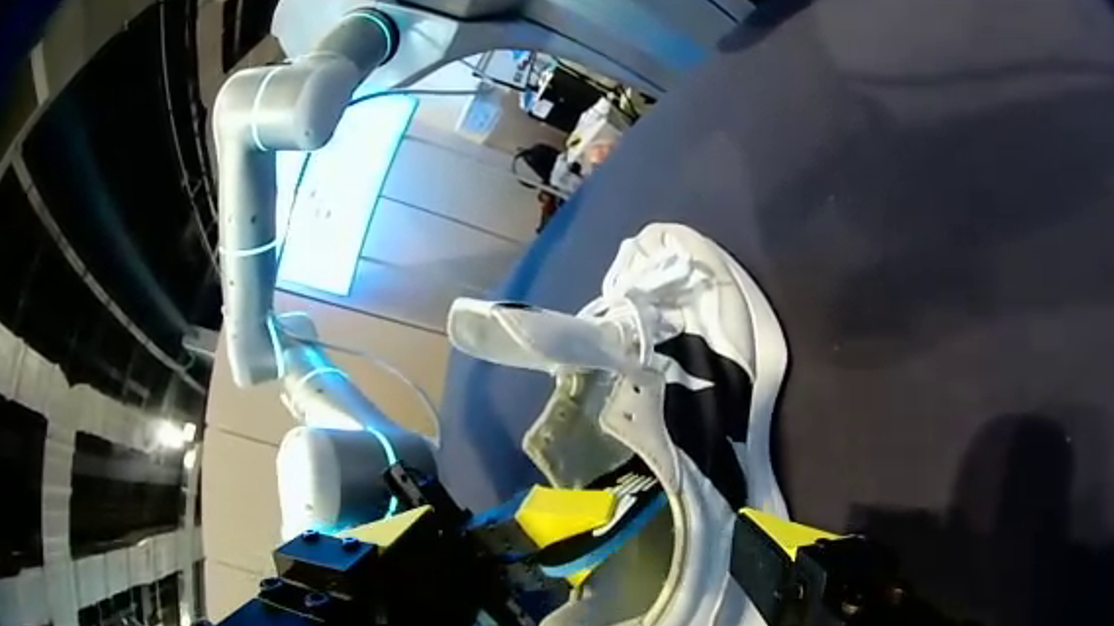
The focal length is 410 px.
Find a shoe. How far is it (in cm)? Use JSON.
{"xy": [666, 370], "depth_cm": 19.2}
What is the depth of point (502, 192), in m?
2.739
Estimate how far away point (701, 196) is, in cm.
32.9
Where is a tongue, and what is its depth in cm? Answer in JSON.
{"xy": [498, 331], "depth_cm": 16.7}
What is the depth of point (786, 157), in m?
0.251
